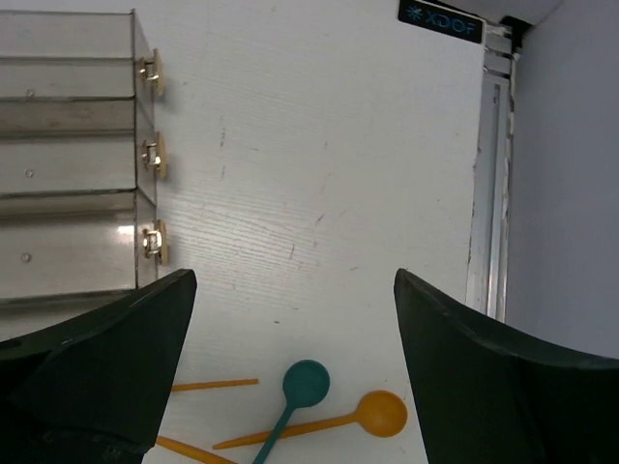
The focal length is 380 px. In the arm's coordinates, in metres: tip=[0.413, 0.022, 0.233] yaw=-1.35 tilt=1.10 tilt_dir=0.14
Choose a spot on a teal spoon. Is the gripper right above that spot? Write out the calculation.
Teal spoon: at (302, 391)
Where the gripper would land: (265, 302)
Offset right in the image ≈ 0.034 m
Offset up in the image ≈ -0.079 m
Image right, in the arm's axes = (cos(yaw), sin(yaw)) = (cos(-1.35), sin(-1.35)) = (0.219, -0.976)
Image up, in the arm's axes = (-sin(yaw), cos(yaw)) = (0.976, 0.219)
Move = offset right × image right + offset up × image up = 0.034 × (0.219, -0.976) + (-0.079) × (0.976, 0.219) = (-0.070, -0.050) m
Goal = tip + move = (0.413, 0.022) + (-0.070, -0.050) = (0.343, -0.028) m
Distance to move = √((-0.070)² + (-0.050)²) = 0.086 m
Lined up (within 0.02 m)? 0.086 ≥ 0.02, so no
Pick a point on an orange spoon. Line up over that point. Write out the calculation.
Orange spoon: at (372, 415)
Where the gripper would land: (265, 302)
Offset right in the image ≈ 0.101 m
Offset up in the image ≈ -0.102 m
Image right, in the arm's axes = (cos(yaw), sin(yaw)) = (cos(-1.35), sin(-1.35)) = (0.219, -0.976)
Image up, in the arm's axes = (-sin(yaw), cos(yaw)) = (0.976, 0.219)
Move = offset right × image right + offset up × image up = 0.101 × (0.219, -0.976) + (-0.102) × (0.976, 0.219) = (-0.077, -0.121) m
Goal = tip + move = (0.413, 0.022) + (-0.077, -0.121) = (0.336, -0.099) m
Distance to move = √((-0.077)² + (-0.121)²) = 0.143 m
Lined up before the move (within 0.02 m)? 0.143 ≥ 0.02, so no
